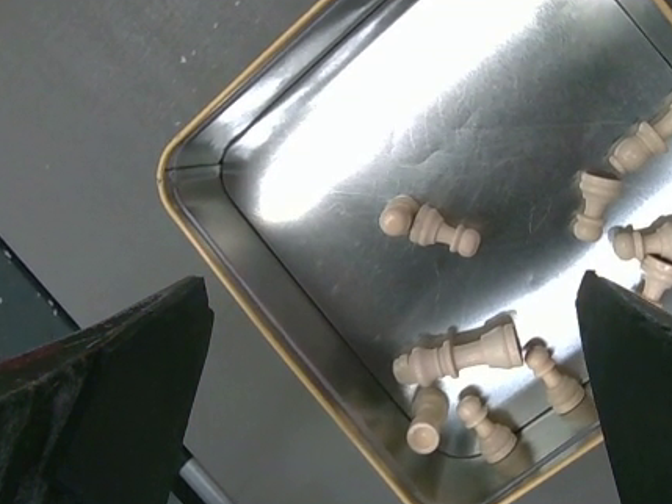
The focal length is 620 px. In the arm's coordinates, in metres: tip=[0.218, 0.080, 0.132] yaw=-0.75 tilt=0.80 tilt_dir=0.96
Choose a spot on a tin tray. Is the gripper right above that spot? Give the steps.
Tin tray: at (348, 108)
Spot straight below the gripper: (433, 234)
Offset right in the image ~ -0.038 m
Offset up in the image ~ 0.053 m
Image right, in the arm's axes = (cos(yaw), sin(yaw)) = (cos(-0.75), sin(-0.75)) = (0.732, -0.682)
Image up, in the arm's axes = (-sin(yaw), cos(yaw)) = (0.682, 0.732)
Move = offset right * image right + offset up * image up = -0.038 * (0.732, -0.682) + 0.053 * (0.682, 0.732) = (0.008, 0.065) m
Goal = tip + move = (0.218, 0.080) + (0.008, 0.065) = (0.226, 0.145) m
Distance to move = sqrt(0.008**2 + 0.065**2) = 0.065 m
Lined up (within 0.02 m)? 0.065 >= 0.02, so no
